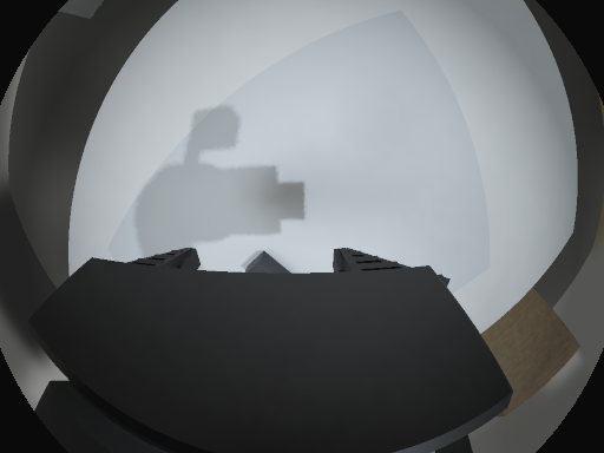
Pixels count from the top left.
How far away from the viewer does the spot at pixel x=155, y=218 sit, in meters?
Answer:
The camera is 0.198 meters from the spot at pixel x=155, y=218.
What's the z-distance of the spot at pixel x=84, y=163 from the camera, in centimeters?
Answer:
Approximately 16.6 centimeters.
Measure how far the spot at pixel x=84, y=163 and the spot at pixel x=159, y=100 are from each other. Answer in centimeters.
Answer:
18.7 centimeters or so.
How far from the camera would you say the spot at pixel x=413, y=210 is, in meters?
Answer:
Close to 0.184 meters.
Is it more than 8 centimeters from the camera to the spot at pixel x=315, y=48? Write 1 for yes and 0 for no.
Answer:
1
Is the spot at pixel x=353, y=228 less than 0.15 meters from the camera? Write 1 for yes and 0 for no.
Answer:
0
